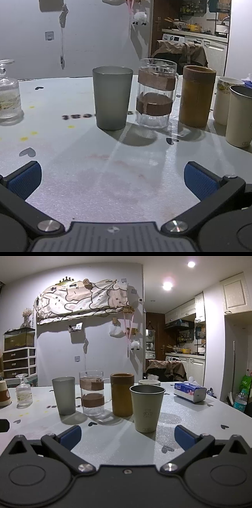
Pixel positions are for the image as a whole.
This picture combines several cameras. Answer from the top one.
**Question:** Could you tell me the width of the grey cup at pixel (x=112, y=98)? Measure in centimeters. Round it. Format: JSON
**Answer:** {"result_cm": 7}

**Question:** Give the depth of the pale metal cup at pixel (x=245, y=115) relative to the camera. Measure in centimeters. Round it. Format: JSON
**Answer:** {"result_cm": 33}

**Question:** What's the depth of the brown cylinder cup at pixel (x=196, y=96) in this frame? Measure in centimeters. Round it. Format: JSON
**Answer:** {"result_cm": 42}

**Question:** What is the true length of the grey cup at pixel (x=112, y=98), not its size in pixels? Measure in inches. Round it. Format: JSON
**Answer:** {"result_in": 5}

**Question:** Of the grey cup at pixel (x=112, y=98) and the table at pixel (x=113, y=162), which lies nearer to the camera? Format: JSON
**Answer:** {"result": "table"}

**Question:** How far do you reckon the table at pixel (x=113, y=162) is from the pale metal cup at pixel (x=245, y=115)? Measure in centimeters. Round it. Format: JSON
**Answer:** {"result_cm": 24}

